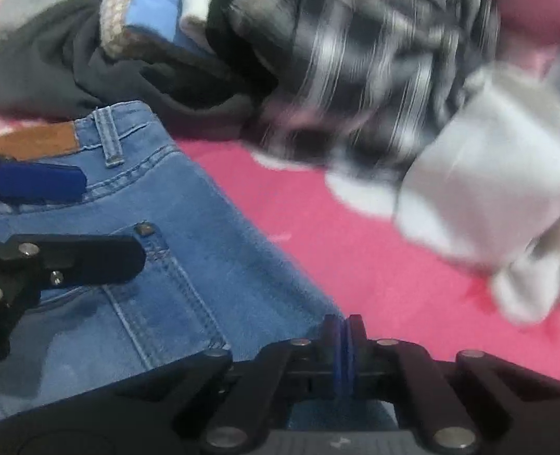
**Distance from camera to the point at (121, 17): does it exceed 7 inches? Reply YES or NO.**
YES

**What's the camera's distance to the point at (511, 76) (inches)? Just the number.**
11.6

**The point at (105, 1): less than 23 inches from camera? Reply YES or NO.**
YES

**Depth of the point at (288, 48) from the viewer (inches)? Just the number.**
10.3

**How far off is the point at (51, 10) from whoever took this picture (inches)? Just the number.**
12.3

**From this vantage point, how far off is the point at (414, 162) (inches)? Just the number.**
12.1

